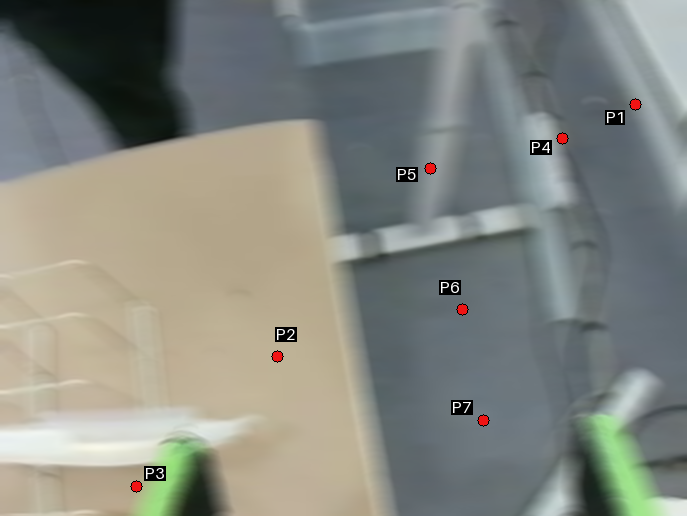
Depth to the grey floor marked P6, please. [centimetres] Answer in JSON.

{"value_cm": 151}

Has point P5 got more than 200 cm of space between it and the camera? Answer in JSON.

{"value": false}

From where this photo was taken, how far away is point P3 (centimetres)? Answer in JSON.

{"value_cm": 41}

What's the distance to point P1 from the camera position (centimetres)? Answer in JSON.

{"value_cm": 178}

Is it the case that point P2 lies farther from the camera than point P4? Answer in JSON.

{"value": false}

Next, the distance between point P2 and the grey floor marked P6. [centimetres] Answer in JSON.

{"value_cm": 112}

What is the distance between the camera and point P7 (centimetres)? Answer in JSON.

{"value_cm": 139}

